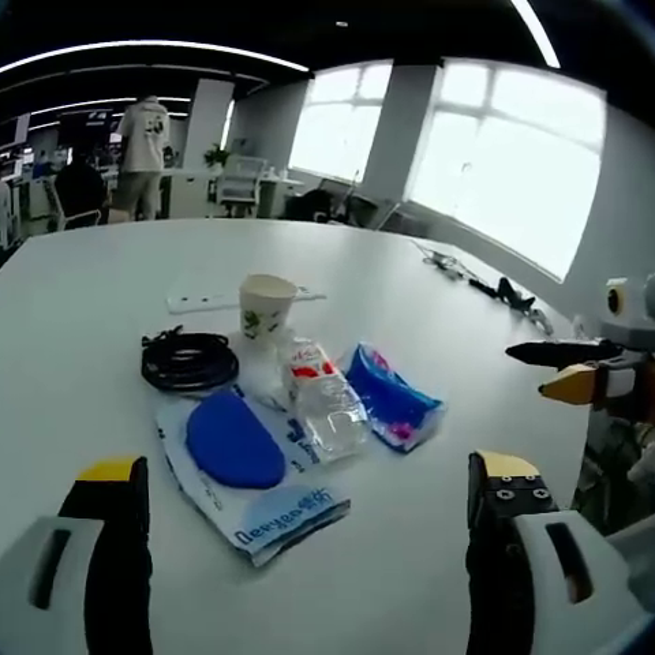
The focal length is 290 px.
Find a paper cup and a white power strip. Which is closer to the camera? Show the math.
Paper cup: pixel (266, 296), depth: about 33.4 cm
White power strip: pixel (184, 303), depth: about 43.2 cm
Compare the depths: 33.4 < 43.2
Closer to the camera: paper cup
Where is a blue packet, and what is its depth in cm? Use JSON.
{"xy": [403, 415], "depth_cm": 30.7}
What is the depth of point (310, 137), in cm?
345.5
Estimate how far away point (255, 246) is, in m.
0.732
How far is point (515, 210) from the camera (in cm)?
168.7
